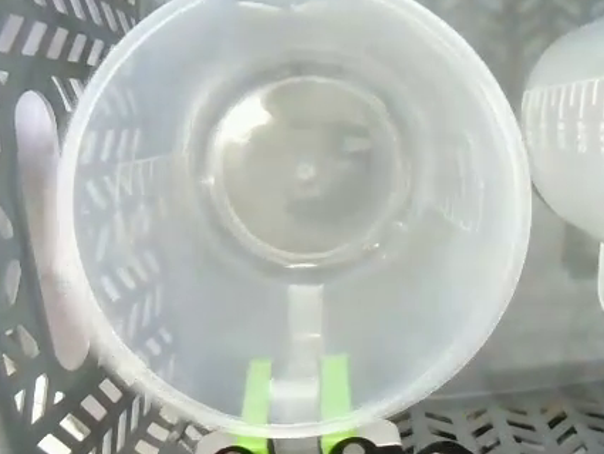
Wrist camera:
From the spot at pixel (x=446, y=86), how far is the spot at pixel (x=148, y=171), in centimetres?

Looks like 8.7 centimetres.

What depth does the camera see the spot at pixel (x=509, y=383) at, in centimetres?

The camera is 21.9 centimetres from the spot at pixel (x=509, y=383).

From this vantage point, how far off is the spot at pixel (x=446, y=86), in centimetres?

About 11.1 centimetres.

